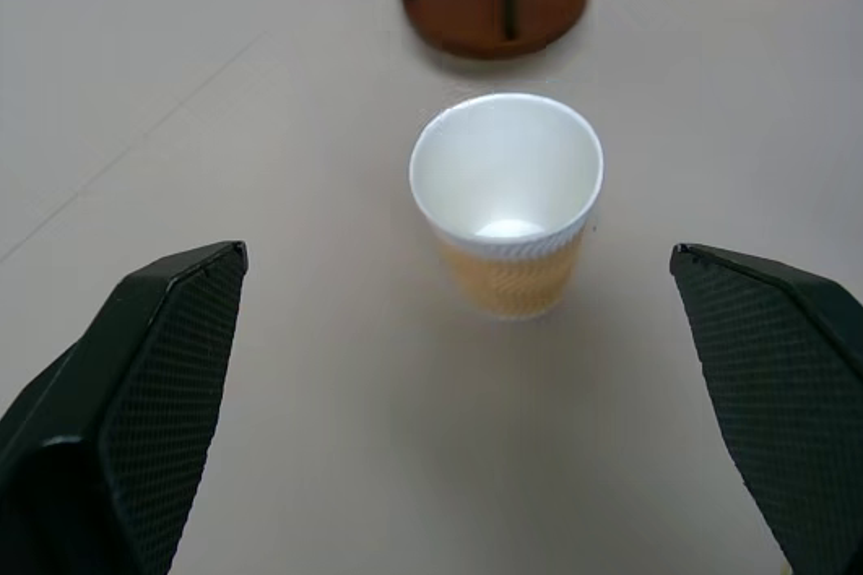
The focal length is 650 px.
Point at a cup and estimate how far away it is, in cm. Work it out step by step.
Pixel: (507, 164)
Edges: (464, 293), (532, 95)
Span in pixels = √((532 − 464)² + (293 − 95)²) = 209 px
True span ≈ 9.1 cm
Depth = focal length × true span ÷ span in pixels = 650 × 9.1 ÷ 209 = 28.3 cm
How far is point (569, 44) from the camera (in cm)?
38.7
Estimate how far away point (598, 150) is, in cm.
23.7
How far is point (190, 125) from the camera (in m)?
0.414
